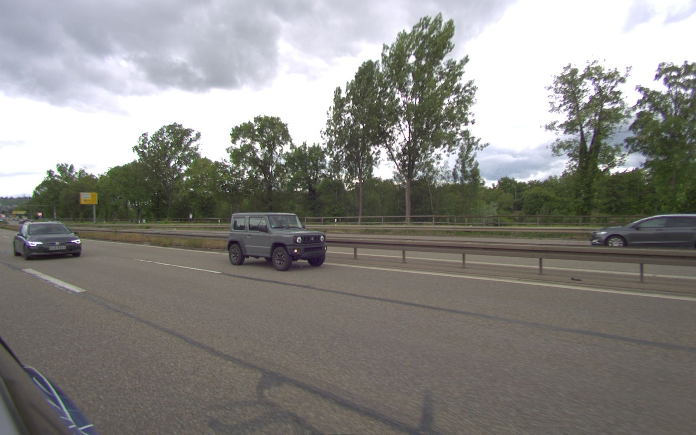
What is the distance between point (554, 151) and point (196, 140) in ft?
202

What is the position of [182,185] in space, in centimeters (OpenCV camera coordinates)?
(-2745, -523, 6203)

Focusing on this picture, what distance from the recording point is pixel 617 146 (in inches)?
1010

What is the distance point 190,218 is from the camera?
6317cm

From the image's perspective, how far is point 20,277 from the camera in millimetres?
9007

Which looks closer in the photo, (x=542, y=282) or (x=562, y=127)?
(x=542, y=282)

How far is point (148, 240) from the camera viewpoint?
23.4m

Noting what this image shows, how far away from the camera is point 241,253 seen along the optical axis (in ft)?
37.8

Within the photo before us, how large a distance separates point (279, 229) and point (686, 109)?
2727 cm

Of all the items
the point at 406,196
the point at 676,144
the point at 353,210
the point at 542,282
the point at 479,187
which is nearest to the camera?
the point at 542,282

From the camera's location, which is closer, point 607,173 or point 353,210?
point 607,173

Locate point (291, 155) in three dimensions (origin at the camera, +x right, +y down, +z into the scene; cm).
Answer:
(-620, -725, 4429)

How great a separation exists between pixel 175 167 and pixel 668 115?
6765 cm

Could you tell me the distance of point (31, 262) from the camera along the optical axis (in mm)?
12072

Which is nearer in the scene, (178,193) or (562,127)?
(562,127)

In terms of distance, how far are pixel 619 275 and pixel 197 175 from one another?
6064cm

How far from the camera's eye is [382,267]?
10221mm

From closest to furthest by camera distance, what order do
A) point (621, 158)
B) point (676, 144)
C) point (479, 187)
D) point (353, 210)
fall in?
point (676, 144) → point (621, 158) → point (479, 187) → point (353, 210)

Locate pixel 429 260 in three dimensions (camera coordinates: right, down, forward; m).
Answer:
(2.84, 1.40, 11.81)

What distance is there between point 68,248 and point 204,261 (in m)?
8.16

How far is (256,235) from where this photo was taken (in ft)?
37.3

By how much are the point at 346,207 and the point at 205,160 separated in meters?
29.1

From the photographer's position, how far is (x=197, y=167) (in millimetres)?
62430
